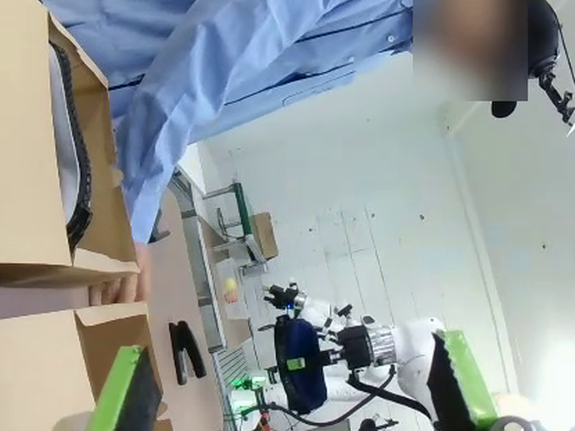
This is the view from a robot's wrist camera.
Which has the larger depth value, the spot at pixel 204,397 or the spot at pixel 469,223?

The spot at pixel 469,223

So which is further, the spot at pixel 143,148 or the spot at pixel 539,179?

The spot at pixel 539,179

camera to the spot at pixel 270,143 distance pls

12.3 ft

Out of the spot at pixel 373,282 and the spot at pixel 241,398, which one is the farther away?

The spot at pixel 373,282

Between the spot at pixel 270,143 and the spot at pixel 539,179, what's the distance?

6.4 ft

